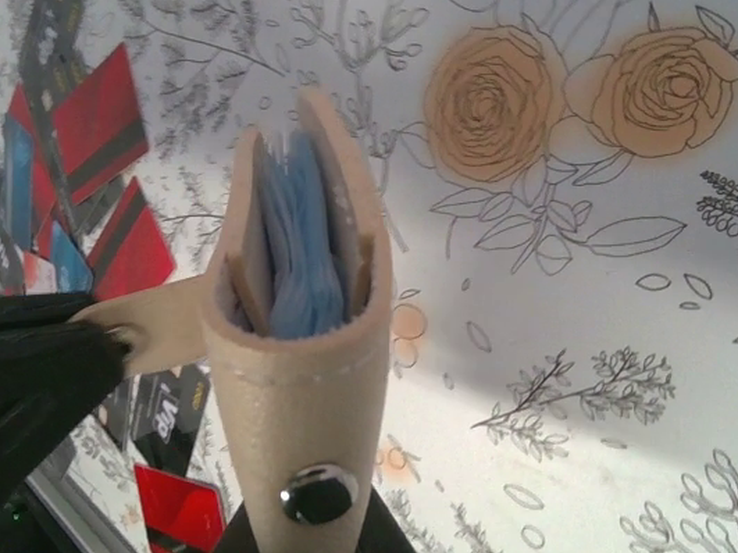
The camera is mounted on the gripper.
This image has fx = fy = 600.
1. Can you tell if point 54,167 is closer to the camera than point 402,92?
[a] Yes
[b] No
b
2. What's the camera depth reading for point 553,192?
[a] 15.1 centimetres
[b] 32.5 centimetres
a
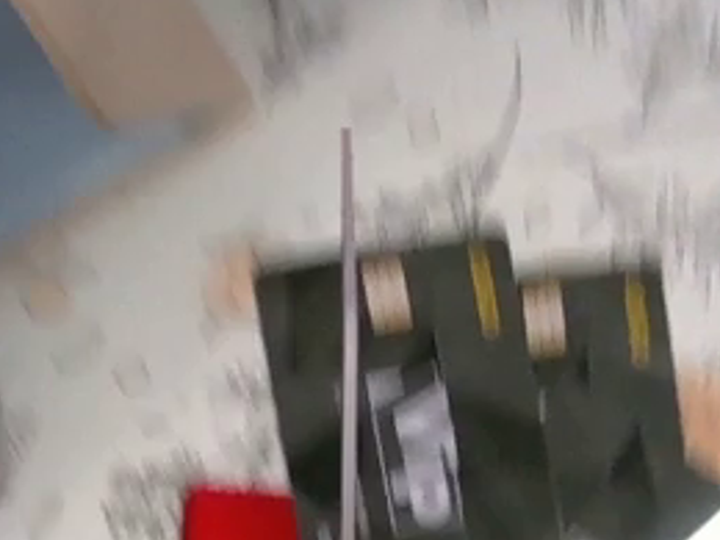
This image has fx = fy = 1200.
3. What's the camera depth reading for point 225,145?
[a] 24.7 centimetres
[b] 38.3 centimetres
a
